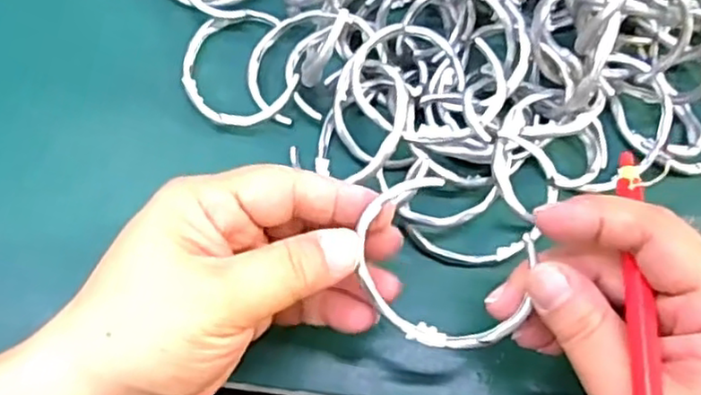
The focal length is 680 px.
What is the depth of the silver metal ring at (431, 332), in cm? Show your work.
Edge pixels: (358, 264), (535, 263)
Actual size ≈ 6.3 cm
Size in pixels = √((535 - 358)² + (264 - 263)²) = 177 px
Depth = focal length × actual size / size in pixels = 680 × 6.3 / 177 = 24.2 cm
